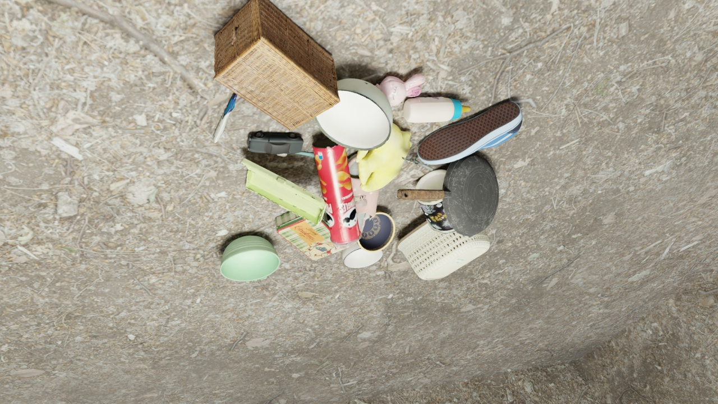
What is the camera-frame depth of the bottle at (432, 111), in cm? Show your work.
Edge pixels: (403, 110), (470, 108)
Actual size parallel to the image plane: about 14.0 cm
Size in pixels = sqrt((470 - 403)^2 + (110 - 108)^2) = 67 px
Focal length: about 510 px
Distance from the camera = focal length * actual size / size in pixels = 510 * 14.0 / 67 = 106.6 cm
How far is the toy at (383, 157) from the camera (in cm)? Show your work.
Edge pixels: (358, 176), (410, 135)
Actual size parallel to the image plane: about 14.4 cm
Size in pixels = sqrt((410 - 358)^2 + (176 - 135)^2) = 66 px
Distance from the camera = focal length * actual size / size in pixels = 510 * 14.4 / 66 = 111.3 cm
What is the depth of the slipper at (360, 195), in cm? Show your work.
Edge pixels: (358, 153), (338, 249)
Actual size parallel to the image plane: about 23.3 cm
Size in pixels = sqrt((358 - 338)^2 + (249 - 153)^2) = 98 px
Distance from the camera = focal length * actual size / size in pixels = 510 * 23.3 / 98 = 121.3 cm
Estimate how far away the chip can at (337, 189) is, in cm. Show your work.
Edge pixels: (323, 135), (343, 245)
Actual size parallel to the image plane: about 24.1 cm
Size in pixels = sqrt((343 - 323)^2 + (245 - 135)^2) = 112 px
Distance from the camera = focal length * actual size / size in pixels = 510 * 24.1 / 112 = 109.7 cm
